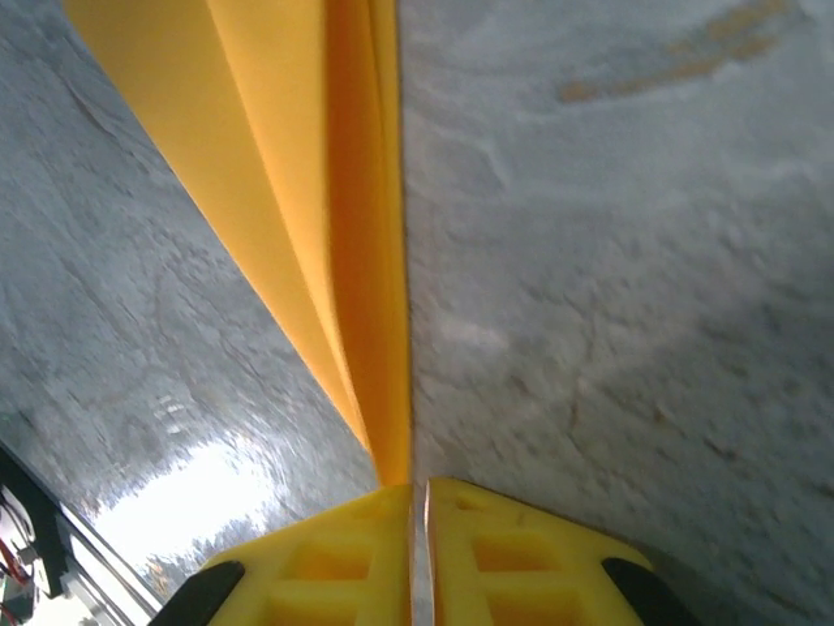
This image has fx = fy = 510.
required gripper move to reach the orange-yellow paper located at (265, 98) - left: 28 millimetres; up: 68 millimetres; forward: 28 millimetres
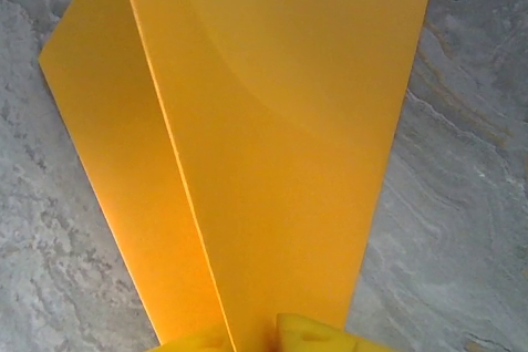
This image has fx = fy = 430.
required gripper move to reach the orange-yellow paper located at (275, 18) - right: 4 millimetres; up: 59 millimetres; forward: 63 millimetres
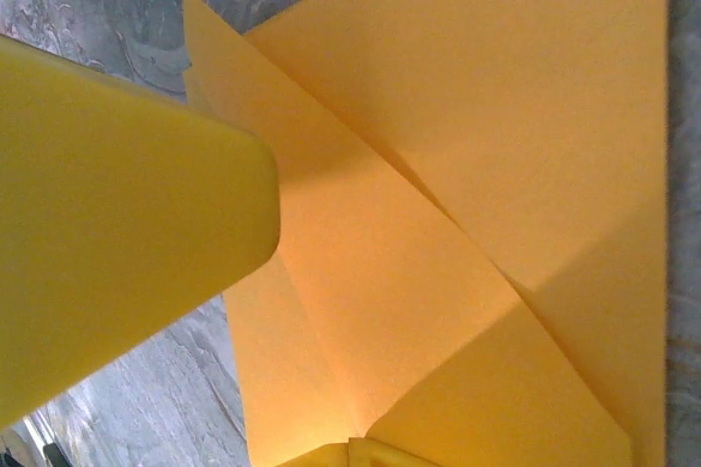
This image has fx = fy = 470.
required gripper move to reach the orange-yellow paper located at (399, 302) - right: 8 millimetres; up: 38 millimetres; back: 3 millimetres
